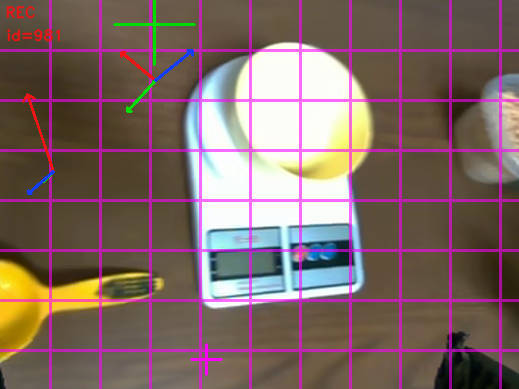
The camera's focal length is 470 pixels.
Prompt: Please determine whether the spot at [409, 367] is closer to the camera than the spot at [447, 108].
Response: yes

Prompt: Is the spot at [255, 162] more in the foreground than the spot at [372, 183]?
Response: yes

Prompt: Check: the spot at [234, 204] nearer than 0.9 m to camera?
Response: yes

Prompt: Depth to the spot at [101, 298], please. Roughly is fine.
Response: Roughly 0.33 m from the viewpoint.

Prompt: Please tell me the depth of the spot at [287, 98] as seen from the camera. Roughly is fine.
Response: Looks like 0.41 m.

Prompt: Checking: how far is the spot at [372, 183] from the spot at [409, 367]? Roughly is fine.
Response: Approximately 0.18 m.

